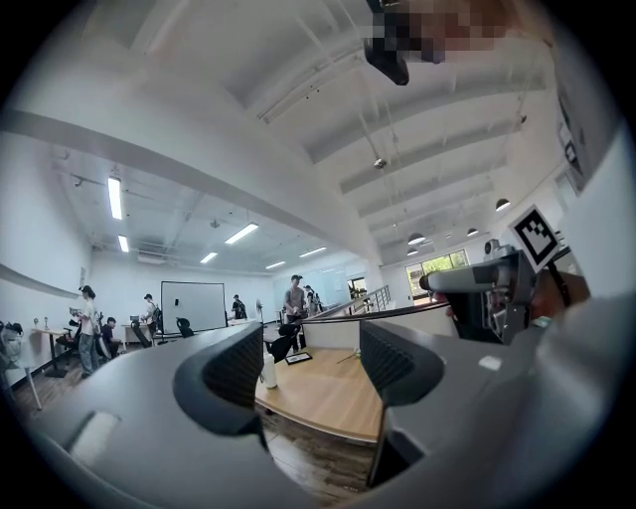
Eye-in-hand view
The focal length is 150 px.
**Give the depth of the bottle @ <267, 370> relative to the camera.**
0.70 m

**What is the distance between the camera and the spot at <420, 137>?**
2.40 m

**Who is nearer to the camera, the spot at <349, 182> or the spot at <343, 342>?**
the spot at <343, 342>

